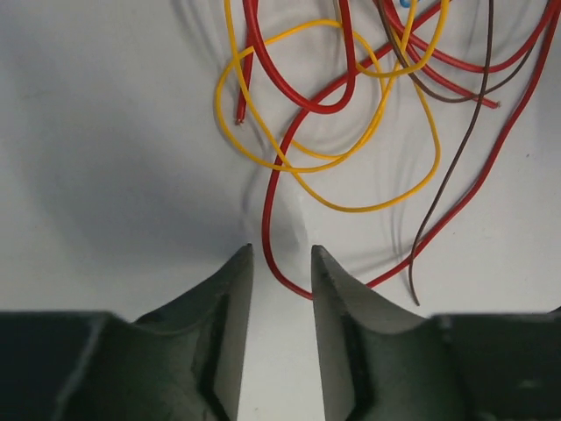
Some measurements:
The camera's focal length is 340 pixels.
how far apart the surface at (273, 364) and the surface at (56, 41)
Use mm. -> roughly 163 mm
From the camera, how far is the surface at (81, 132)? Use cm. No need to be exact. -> It's 12 cm away.
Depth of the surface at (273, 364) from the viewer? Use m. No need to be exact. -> 0.18 m from the camera.
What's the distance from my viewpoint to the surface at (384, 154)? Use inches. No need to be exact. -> Depth: 6 in.
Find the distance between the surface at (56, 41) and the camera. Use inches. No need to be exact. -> I'd say 4 in.
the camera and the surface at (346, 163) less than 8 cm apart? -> No
